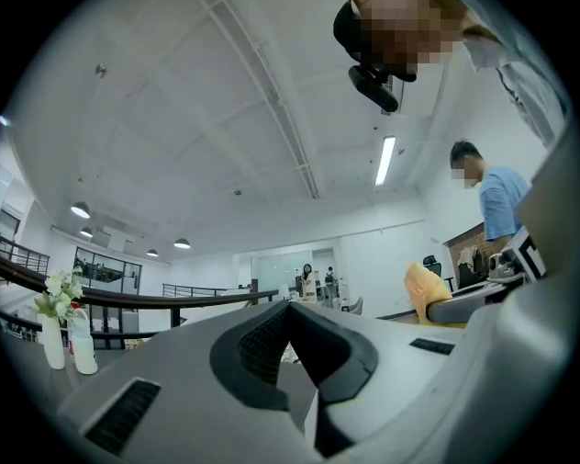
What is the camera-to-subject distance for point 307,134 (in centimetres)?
195.0

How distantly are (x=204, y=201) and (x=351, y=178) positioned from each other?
4.186 meters

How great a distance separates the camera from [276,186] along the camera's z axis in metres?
3.535

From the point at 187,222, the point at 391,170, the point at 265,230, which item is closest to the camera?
the point at 391,170

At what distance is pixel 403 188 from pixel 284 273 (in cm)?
493.6

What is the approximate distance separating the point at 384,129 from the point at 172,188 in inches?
199.77

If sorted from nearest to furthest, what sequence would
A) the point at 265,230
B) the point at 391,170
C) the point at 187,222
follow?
the point at 391,170, the point at 265,230, the point at 187,222

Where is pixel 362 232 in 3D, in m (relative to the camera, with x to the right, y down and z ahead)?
(1.792, 0.025, 3.195)

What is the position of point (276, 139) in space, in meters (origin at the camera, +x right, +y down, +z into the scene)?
(-0.249, -1.726, 2.266)

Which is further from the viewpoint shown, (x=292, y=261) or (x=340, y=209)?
(x=292, y=261)

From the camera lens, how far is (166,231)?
4611 millimetres

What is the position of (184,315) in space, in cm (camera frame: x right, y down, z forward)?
(-435.0, 347.6, 438.0)

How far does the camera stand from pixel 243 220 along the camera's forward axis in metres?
4.270

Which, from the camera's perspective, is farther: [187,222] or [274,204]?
[187,222]

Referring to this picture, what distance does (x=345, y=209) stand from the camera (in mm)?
3432

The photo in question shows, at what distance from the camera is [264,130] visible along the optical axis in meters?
2.074

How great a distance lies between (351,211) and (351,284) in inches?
71.75

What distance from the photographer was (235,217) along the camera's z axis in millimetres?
4395

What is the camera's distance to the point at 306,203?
3806 millimetres

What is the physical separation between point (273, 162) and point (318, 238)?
211.9 centimetres

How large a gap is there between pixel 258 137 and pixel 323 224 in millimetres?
2492

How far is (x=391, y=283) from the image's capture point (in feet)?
8.904

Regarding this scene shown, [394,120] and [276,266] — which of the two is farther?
[276,266]
